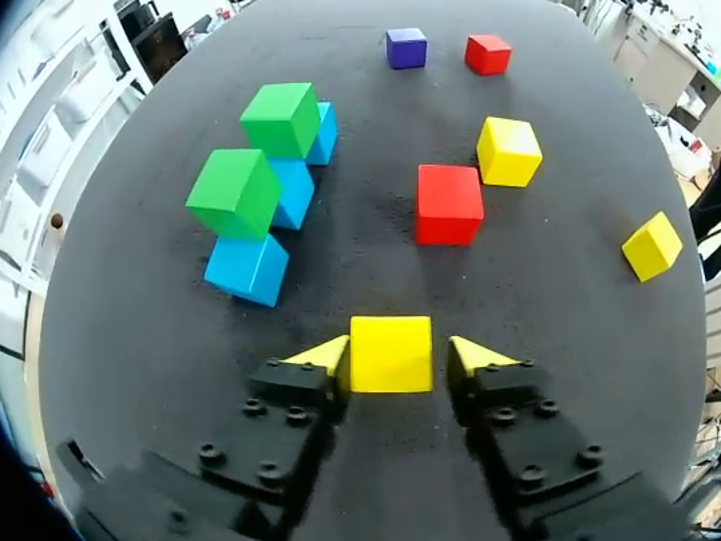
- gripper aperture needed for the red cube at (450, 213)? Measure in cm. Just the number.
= 3.1
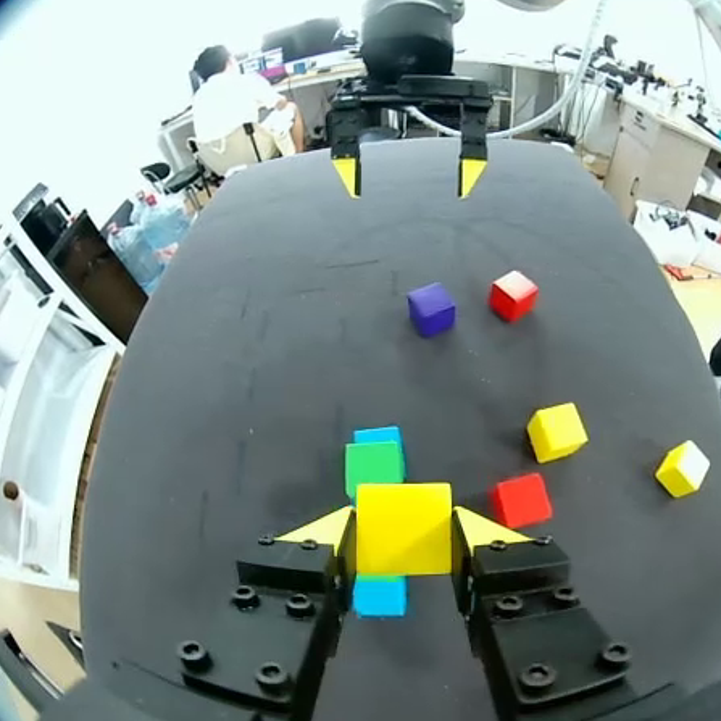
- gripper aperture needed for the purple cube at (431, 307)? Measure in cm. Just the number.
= 3.9
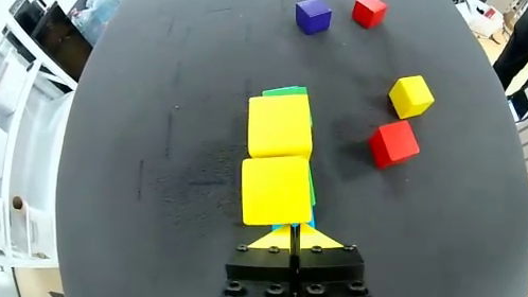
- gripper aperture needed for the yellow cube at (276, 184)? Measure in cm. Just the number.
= 3.3
